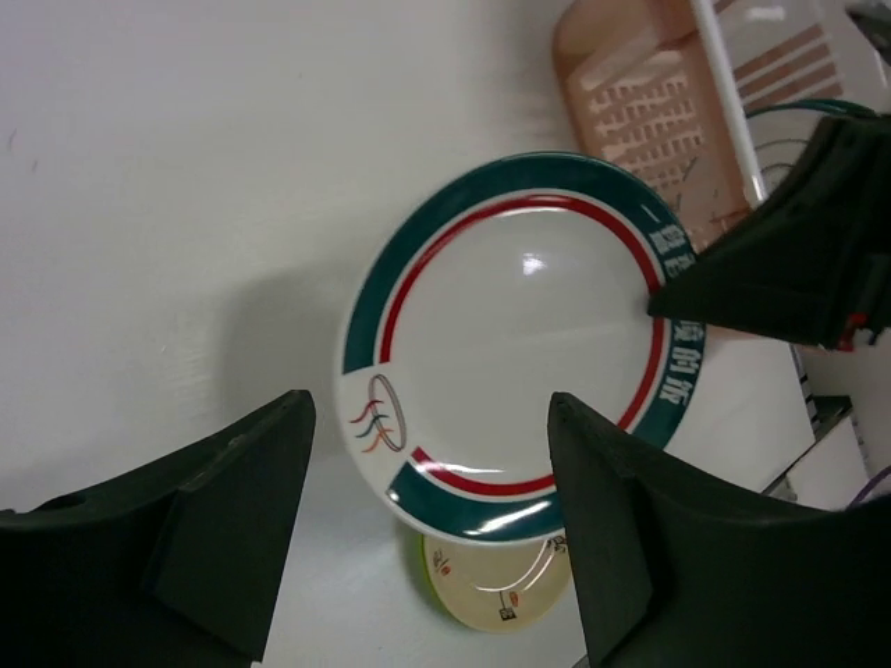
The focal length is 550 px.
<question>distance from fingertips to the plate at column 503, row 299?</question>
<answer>Approximately 11.8 cm.</answer>
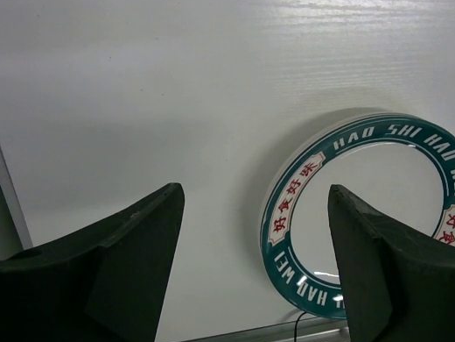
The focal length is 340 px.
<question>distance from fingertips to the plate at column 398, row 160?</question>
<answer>Approximately 18.3 cm.</answer>
